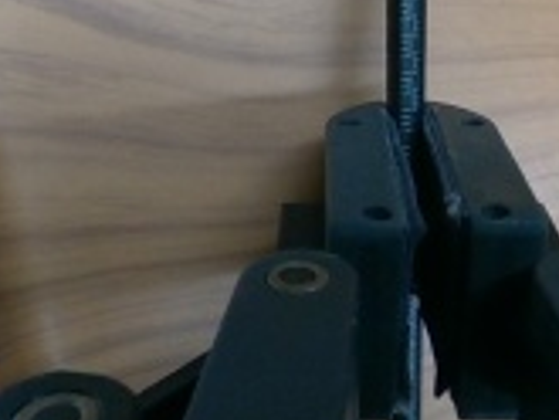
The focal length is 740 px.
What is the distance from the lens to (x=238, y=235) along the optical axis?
0.105m

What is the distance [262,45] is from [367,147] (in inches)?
0.99

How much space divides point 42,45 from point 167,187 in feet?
0.079

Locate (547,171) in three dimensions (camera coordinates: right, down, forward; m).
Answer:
(0.045, -0.006, 0.119)

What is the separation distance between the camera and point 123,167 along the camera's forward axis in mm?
100

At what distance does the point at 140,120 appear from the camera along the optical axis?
0.100 metres

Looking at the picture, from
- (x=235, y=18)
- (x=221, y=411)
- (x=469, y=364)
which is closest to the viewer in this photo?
(x=221, y=411)

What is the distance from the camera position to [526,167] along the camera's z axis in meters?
0.117

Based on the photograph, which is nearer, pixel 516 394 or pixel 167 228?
pixel 516 394

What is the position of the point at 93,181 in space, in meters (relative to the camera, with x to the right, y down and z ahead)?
(-0.024, -0.004, 0.099)

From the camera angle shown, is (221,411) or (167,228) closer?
(221,411)

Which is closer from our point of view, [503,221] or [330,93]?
[503,221]

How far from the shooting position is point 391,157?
8.6cm

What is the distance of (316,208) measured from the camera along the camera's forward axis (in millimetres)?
94

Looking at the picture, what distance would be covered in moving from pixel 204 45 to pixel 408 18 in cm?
2.8

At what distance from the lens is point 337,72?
10.5cm

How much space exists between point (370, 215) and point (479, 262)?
0.040 feet

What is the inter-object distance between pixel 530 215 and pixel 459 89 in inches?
1.70

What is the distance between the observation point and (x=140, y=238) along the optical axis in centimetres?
10.1

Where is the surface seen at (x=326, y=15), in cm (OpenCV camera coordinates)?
(0.7, -2.8, 10.5)

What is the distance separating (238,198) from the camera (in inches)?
4.12

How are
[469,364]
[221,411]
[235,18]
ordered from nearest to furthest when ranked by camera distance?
[221,411]
[469,364]
[235,18]

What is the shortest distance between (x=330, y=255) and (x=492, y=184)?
0.067 ft
